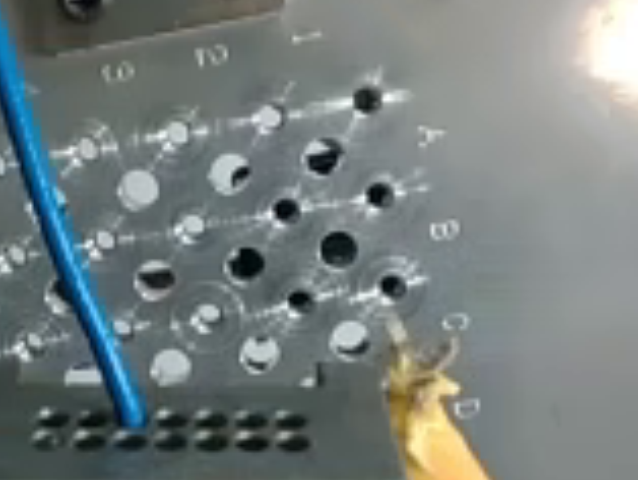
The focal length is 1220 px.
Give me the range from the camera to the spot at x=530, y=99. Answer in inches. Roughly 11.3 inches from the viewpoint.
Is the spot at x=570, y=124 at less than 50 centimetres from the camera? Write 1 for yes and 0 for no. 1
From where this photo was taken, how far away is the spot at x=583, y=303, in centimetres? The camera is 29.5 centimetres from the spot at x=583, y=303.
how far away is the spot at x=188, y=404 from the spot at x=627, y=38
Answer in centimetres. That's roughly 19.6 centimetres.
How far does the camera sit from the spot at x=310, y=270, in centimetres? 29.0 centimetres or so.
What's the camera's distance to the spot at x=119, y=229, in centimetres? Its depth is about 28.6 centimetres.
